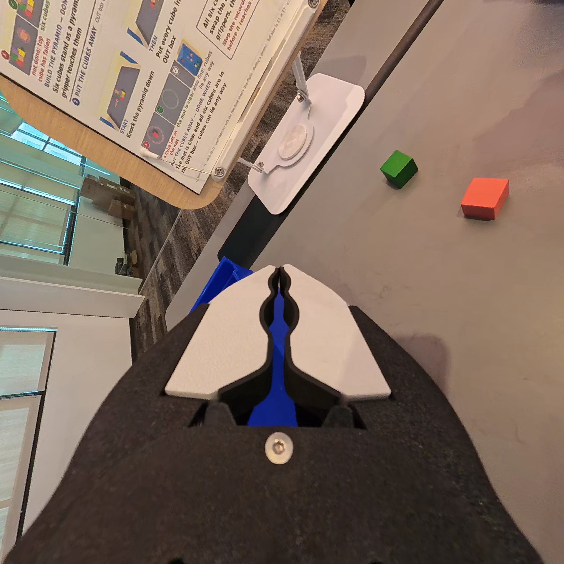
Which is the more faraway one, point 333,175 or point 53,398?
point 53,398
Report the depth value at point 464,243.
22.8cm
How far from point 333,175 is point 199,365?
35.4cm
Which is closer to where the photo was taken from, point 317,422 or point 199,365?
point 199,365
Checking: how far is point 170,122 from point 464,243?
34.4cm
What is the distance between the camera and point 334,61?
39.9cm
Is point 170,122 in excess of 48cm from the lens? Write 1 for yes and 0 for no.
0
